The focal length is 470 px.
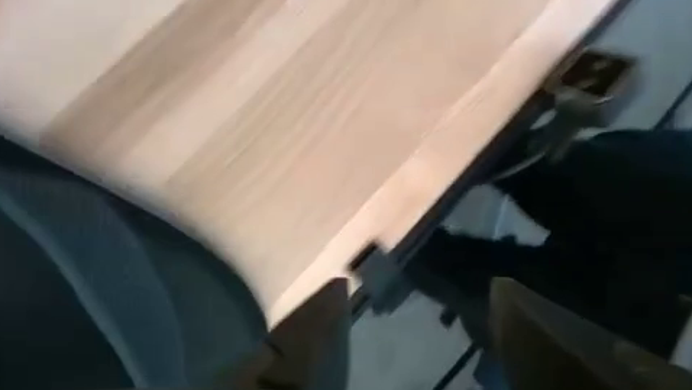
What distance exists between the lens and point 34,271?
0.634 ft

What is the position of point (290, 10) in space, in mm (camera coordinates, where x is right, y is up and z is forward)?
(-25, 83, 217)

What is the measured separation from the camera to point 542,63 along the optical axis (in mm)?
320

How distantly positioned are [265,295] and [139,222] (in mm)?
83

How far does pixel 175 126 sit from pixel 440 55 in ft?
0.50

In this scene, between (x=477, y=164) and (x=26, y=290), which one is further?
(x=477, y=164)

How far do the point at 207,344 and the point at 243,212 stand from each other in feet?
0.22

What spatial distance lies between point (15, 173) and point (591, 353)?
17.3 centimetres

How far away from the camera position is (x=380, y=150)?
0.27 meters

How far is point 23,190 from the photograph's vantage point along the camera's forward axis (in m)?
0.15

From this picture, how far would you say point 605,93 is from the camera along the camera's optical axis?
0.950ft

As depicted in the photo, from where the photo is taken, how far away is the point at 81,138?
19.0cm

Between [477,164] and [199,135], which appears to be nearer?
[199,135]

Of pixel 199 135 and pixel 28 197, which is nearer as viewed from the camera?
pixel 28 197

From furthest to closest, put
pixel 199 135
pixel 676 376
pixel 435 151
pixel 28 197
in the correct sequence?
pixel 435 151 → pixel 199 135 → pixel 28 197 → pixel 676 376

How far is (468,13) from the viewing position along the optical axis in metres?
0.27

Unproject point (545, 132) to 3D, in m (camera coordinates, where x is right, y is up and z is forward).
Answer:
(0.134, 0.042, 0.308)

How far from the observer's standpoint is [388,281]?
29.8 centimetres

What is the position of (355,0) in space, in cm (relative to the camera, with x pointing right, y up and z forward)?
(0.5, 9.5, 23.2)

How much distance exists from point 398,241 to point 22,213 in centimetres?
20.6

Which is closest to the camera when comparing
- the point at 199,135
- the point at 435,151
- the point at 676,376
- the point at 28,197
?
the point at 676,376

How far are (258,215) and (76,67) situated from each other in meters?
0.10

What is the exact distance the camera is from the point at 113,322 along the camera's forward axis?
160mm
